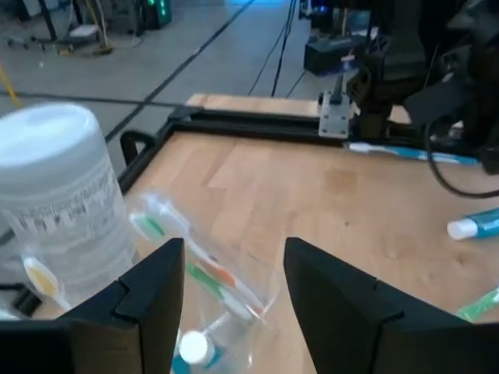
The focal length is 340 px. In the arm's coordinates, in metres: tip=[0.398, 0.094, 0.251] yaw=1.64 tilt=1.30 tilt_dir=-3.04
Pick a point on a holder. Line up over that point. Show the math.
Holder: pixel (209, 286)
Spot straight below the gripper: below the image
Error right in the image ≈ -0.019 m
Error up in the image ≈ 0.116 m
Image right, in the arm's axes = (cos(yaw), sin(yaw)) = (cos(1.64), sin(1.64)) = (-0.069, 0.998)
Image up, in the arm's axes = (-sin(yaw), cos(yaw)) = (-0.998, -0.069)
Move = error right * image right + error up * image up = -0.019 * (-0.069, 0.998) + 0.116 * (-0.998, -0.069) = (-0.114, -0.027) m
Target = tip + move = (0.398, 0.094) + (-0.114, -0.027) = (0.284, 0.067) m
Length of the move = sqrt((-0.114)^2 + (-0.027)^2) = 0.117 m
Lined up to begin with (within 0.02 m)? 0.117 >= 0.02, so no
